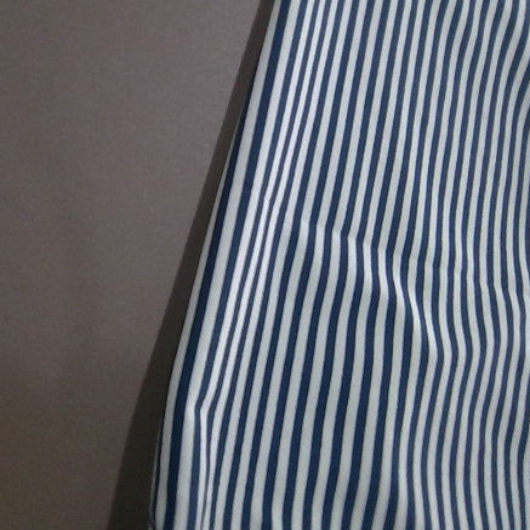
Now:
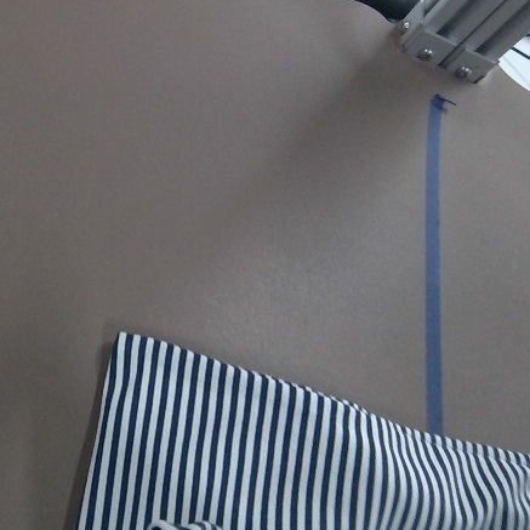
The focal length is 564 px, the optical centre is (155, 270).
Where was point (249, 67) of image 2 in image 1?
out of view
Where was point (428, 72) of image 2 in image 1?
out of view
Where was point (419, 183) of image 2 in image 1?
out of view
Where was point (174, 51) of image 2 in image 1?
out of view
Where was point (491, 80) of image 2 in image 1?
out of view
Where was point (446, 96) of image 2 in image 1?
out of view
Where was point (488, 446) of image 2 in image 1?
out of view
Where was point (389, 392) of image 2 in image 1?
out of view
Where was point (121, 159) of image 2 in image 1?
out of view
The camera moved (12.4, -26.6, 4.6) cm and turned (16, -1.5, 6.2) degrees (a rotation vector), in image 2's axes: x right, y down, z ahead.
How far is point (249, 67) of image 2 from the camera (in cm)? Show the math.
In image 1: out of view, so can't triangulate
Depth by eye: about 36.9 cm
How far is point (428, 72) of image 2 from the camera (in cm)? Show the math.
In image 1: out of view, so can't triangulate
Depth by eye: about 41.6 cm
